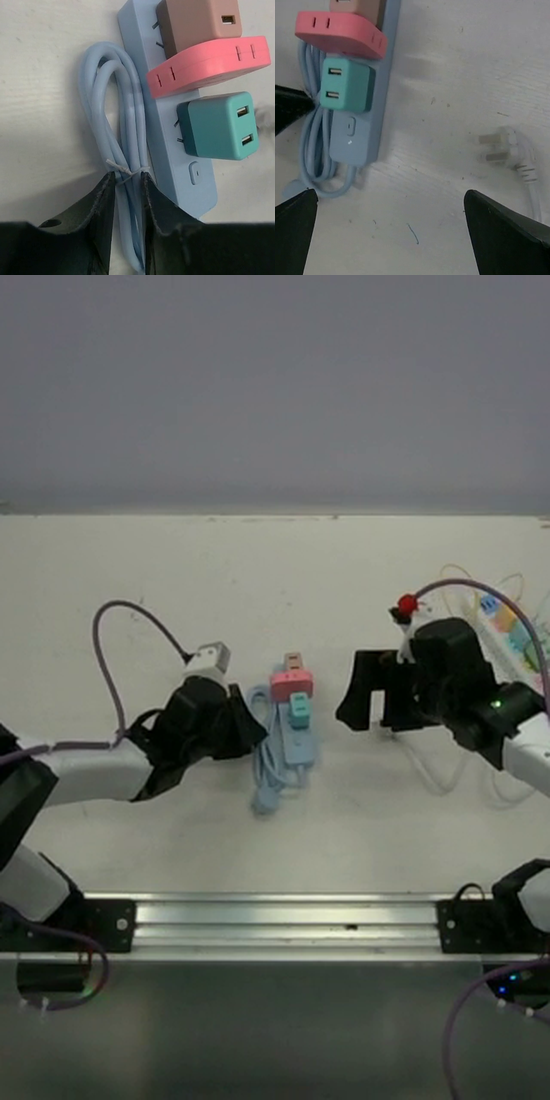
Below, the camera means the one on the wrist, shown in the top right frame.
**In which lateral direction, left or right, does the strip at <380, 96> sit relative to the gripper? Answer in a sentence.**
Aligning the TCP with the strip at <380, 96> requires a shift to the left.

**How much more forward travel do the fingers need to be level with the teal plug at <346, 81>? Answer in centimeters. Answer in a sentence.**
Counting only the direction the gripper points, the teal plug at <346, 81> is ahead of the jaw tips by 10.1 centimeters.

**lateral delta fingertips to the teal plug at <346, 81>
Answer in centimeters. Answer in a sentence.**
In the left-right direction, the teal plug at <346, 81> is displaced from the claw by 3.4 centimeters to the left.

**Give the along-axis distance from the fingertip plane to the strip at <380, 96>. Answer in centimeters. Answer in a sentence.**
To be level with the strip at <380, 96>, the gripper must still advance 13.4 centimeters.

